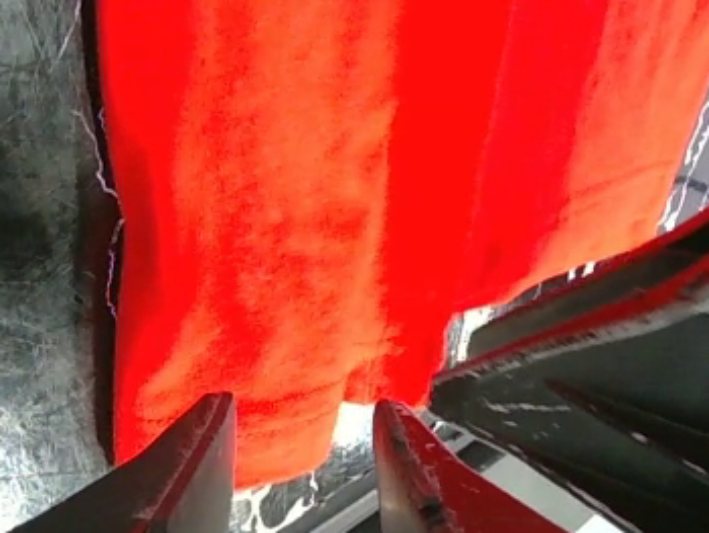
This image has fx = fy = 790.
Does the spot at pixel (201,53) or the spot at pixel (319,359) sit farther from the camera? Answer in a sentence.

Between the spot at pixel (201,53) and the spot at pixel (319,359), the object deeper in the scene is the spot at pixel (319,359).

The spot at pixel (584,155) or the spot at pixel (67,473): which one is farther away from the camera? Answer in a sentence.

Between the spot at pixel (584,155) and the spot at pixel (67,473), the object deeper in the scene is the spot at pixel (584,155).

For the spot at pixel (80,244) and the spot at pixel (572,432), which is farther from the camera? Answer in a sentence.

Of the pair the spot at pixel (80,244) and the spot at pixel (572,432), the one farther out is the spot at pixel (572,432).

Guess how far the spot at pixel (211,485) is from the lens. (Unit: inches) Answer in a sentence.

From the viewpoint of this photo, the spot at pixel (211,485) is 3.7 inches away.

